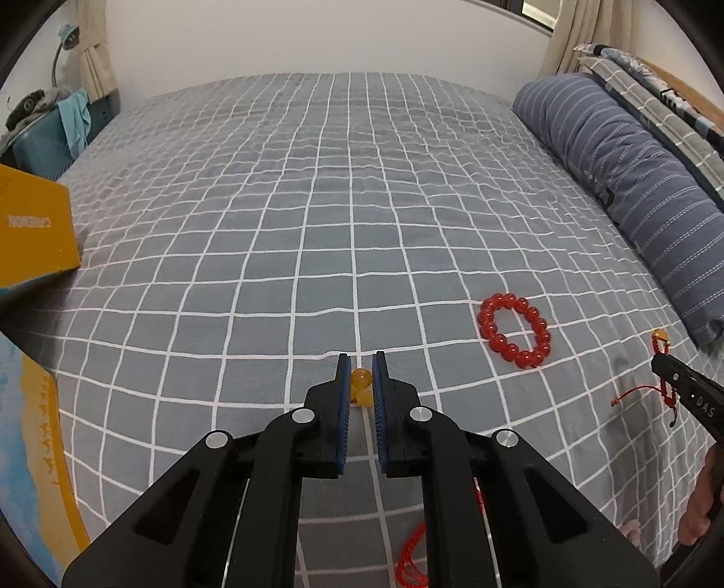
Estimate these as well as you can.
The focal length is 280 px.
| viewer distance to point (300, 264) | 24.4 cm |
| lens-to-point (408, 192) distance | 34.5 cm |
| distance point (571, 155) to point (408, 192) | 54.5 cm |
